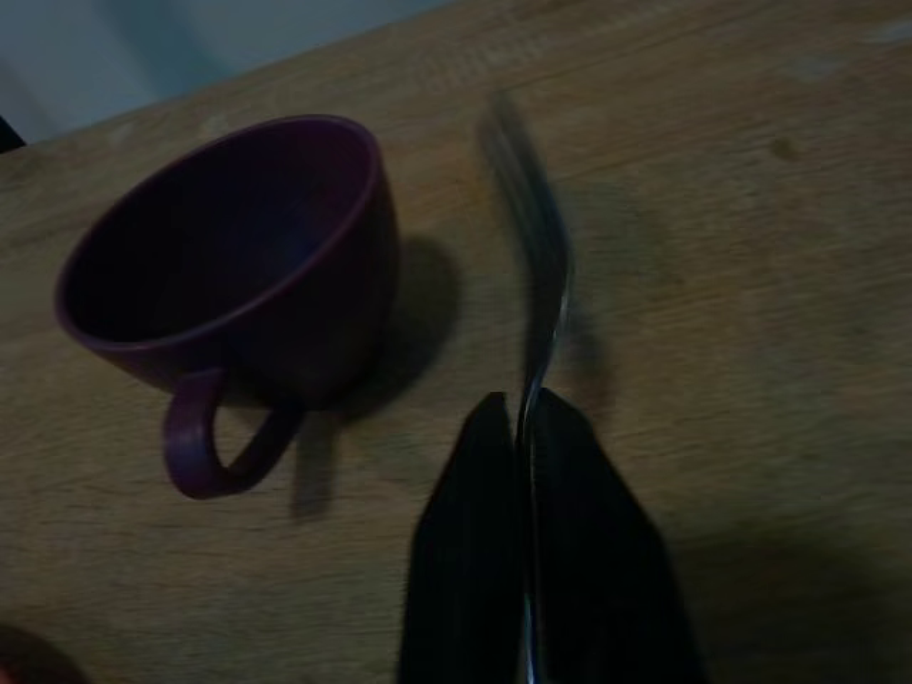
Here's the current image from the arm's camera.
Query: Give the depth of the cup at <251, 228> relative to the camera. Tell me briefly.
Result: I'd estimate 20.7 centimeters.
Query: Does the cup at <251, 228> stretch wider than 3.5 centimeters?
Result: yep
